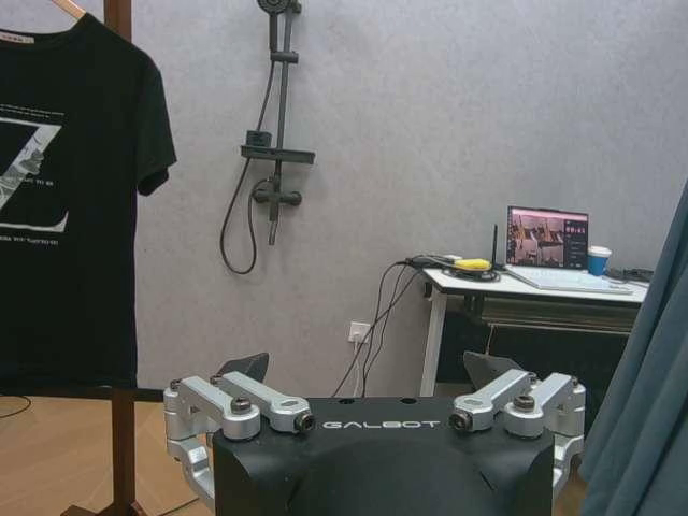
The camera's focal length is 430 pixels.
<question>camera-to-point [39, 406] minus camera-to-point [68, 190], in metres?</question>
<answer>Approx. 0.99 m</answer>
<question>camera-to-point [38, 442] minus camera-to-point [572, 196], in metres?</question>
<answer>Approx. -0.27 m</answer>
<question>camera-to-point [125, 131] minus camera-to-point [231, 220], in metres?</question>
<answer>Approx. -0.92 m</answer>
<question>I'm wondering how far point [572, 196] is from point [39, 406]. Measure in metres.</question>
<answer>Approx. 2.41 m</answer>
